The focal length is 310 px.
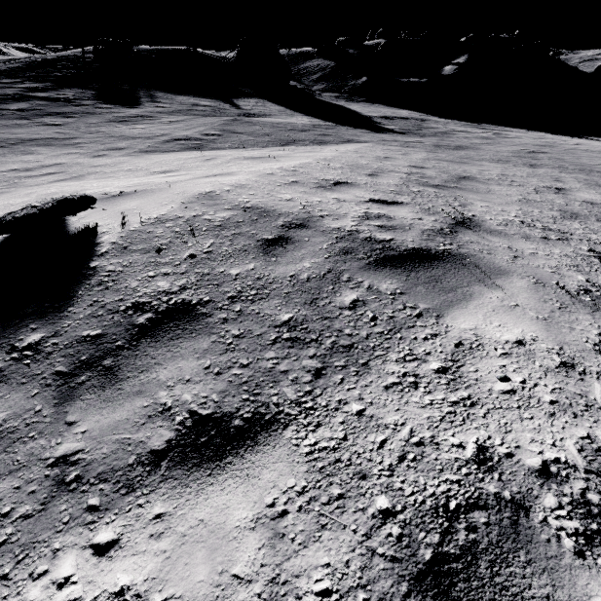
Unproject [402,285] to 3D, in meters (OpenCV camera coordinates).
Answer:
(0.90, -0.13, 2.76)

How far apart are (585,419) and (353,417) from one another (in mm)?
1203

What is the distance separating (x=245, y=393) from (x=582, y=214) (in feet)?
23.2

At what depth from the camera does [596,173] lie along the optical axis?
10181 millimetres

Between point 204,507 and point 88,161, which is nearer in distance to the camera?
point 204,507

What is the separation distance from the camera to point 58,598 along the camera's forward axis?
1.17 metres

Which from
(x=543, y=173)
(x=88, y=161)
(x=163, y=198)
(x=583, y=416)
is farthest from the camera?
(x=543, y=173)

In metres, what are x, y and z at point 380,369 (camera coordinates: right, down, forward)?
(0.52, 0.45, 2.04)

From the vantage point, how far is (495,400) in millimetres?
1748

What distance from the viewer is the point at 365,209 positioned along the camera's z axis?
419cm

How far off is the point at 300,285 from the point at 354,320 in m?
0.58

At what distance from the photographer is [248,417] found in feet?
5.90

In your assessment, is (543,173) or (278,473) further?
(543,173)

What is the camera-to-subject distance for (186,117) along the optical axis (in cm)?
1443

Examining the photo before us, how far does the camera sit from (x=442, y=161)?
939 cm

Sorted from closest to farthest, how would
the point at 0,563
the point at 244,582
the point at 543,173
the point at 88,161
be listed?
the point at 244,582 < the point at 0,563 < the point at 88,161 < the point at 543,173

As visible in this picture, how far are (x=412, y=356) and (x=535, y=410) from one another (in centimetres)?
69

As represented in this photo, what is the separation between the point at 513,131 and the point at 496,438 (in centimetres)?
2501

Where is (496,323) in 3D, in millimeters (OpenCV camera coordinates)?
(1454, 175, 2333)

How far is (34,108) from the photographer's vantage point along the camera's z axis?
14.7 metres

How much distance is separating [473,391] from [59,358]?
2602mm

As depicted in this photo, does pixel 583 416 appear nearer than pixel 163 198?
Yes

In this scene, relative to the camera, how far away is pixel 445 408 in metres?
1.73
